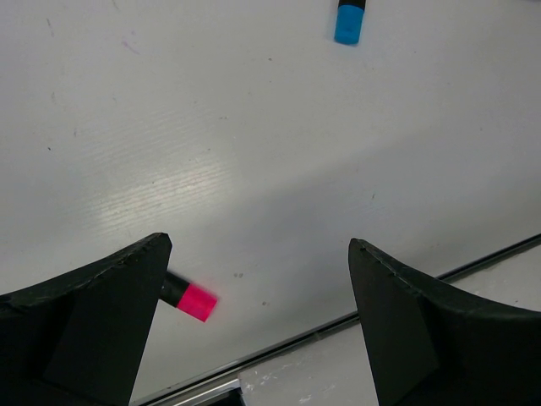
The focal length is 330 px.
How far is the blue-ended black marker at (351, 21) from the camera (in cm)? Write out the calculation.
Actual size ≈ 2.6 cm
Endpoints: (336, 20), (361, 23)
Size in the image = √((361 - 336)² + (23 - 20)²) = 25 px
Depth = focal length × actual size / size in the image = 330 × 2.6 / 25 = 34.3 cm
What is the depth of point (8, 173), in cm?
31.2
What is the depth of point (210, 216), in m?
0.336
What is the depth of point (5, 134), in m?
0.310
